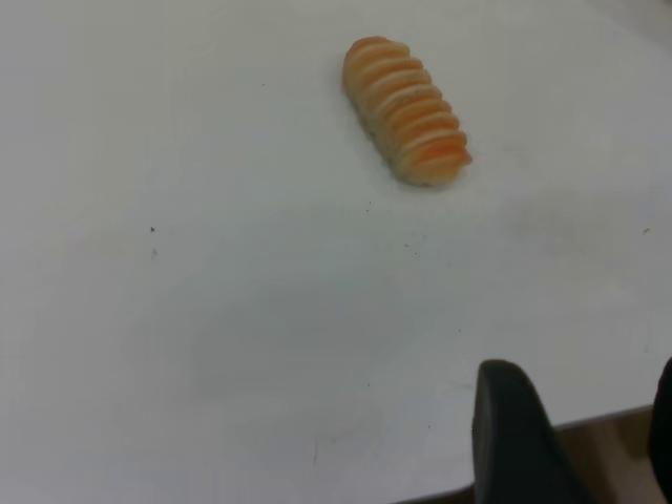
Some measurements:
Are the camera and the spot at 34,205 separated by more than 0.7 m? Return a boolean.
false

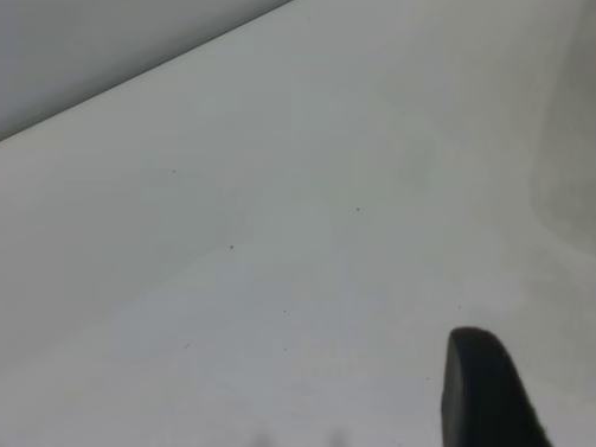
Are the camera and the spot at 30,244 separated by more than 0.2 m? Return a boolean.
true

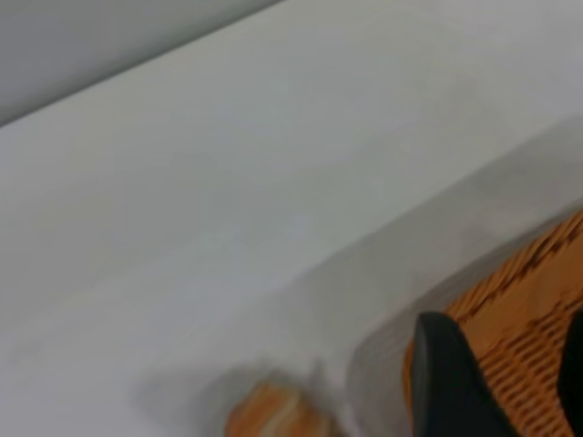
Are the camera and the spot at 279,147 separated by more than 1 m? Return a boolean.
false

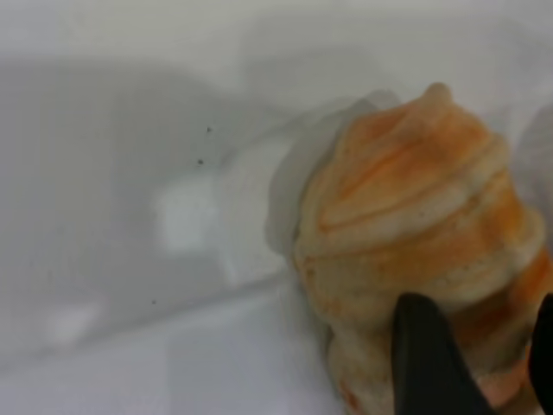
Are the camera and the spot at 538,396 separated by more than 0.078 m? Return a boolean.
true

